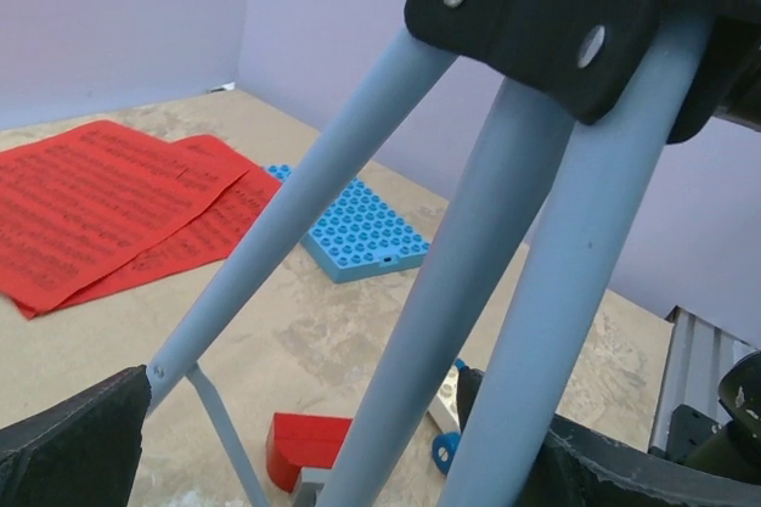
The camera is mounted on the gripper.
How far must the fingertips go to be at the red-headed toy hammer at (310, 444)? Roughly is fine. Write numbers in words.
nineteen centimetres
